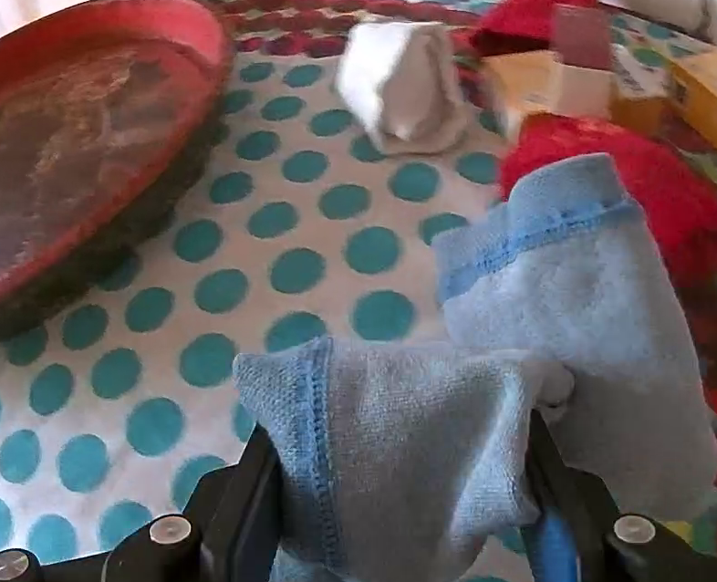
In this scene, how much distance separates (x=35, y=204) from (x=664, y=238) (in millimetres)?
319

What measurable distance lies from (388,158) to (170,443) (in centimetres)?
16.7

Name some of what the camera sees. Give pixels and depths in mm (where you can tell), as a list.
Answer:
- red sock (628, 169)
- light blue sock (410, 463): 95 mm
- white sock (401, 88): 242 mm
- dotted tablecloth (237, 336): 220 mm

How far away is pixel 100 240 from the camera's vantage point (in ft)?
0.76

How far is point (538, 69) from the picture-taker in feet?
0.84

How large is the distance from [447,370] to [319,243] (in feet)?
0.51

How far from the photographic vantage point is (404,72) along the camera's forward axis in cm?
23.7

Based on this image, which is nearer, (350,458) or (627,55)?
(350,458)

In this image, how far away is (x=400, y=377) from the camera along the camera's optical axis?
0.323ft

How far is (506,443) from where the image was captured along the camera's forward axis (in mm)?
91

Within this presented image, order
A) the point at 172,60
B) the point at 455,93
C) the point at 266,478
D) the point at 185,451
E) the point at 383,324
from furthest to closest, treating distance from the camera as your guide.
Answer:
the point at 172,60, the point at 455,93, the point at 383,324, the point at 185,451, the point at 266,478

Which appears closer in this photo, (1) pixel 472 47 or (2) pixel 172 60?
(1) pixel 472 47

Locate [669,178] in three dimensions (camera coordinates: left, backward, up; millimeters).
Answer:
(-117, -186, 43)

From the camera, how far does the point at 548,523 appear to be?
0.271 feet

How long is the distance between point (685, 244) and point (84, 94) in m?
0.39

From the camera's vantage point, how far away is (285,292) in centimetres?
23.1

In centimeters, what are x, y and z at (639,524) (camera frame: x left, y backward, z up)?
(-4.2, -7.3, -3.6)

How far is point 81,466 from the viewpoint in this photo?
0.629 feet
